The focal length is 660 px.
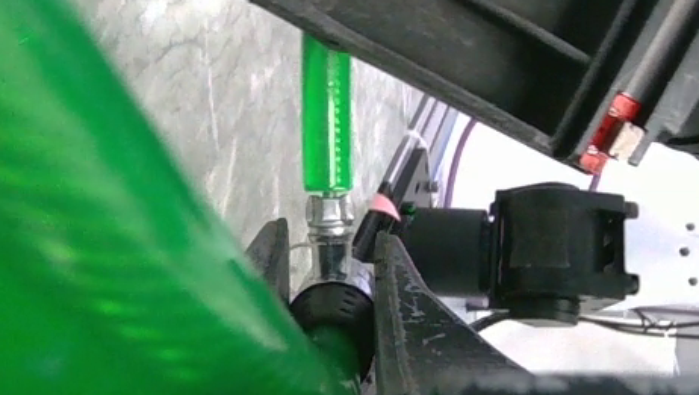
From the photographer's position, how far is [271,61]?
285 millimetres

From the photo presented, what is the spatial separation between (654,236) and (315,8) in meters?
0.331

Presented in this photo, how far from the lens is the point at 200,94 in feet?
0.766

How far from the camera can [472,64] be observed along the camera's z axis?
159 mm

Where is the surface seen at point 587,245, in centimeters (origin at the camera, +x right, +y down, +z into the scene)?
(14.5, 2.9, 39.5)

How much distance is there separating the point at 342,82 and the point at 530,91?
0.161ft

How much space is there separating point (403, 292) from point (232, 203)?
164 millimetres

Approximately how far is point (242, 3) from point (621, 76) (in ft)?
0.526

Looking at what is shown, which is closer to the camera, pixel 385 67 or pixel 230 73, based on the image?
pixel 385 67

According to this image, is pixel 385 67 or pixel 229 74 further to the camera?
pixel 229 74

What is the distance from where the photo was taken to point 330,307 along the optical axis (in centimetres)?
9.9

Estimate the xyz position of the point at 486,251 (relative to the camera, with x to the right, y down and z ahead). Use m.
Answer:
(0.090, 0.035, 0.427)

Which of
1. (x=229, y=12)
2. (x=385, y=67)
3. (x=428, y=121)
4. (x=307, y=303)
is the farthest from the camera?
(x=428, y=121)

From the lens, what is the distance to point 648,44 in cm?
15.0

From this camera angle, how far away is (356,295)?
10.5cm

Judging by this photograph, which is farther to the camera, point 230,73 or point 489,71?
point 230,73

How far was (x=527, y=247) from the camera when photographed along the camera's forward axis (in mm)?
403

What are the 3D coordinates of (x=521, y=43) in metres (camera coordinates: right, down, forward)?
(0.043, -0.039, 0.160)

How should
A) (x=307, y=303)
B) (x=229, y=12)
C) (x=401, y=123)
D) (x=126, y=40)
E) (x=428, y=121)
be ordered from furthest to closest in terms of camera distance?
(x=428, y=121)
(x=401, y=123)
(x=229, y=12)
(x=126, y=40)
(x=307, y=303)

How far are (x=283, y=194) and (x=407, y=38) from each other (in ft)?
0.517

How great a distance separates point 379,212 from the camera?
43.4cm

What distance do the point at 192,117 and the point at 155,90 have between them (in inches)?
0.89

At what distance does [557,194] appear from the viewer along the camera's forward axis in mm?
407
